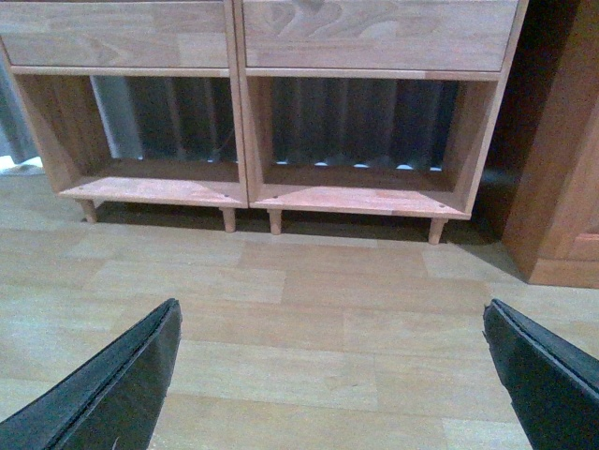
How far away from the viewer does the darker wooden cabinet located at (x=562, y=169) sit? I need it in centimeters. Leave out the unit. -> 80.6
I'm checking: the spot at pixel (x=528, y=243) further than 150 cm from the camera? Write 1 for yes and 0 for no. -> 0
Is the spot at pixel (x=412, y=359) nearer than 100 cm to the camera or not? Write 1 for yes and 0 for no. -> 1
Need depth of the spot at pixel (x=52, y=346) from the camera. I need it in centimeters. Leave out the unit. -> 78.2
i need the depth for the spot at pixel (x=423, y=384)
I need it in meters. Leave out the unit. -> 0.709
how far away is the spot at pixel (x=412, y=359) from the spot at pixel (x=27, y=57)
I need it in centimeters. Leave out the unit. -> 111.9
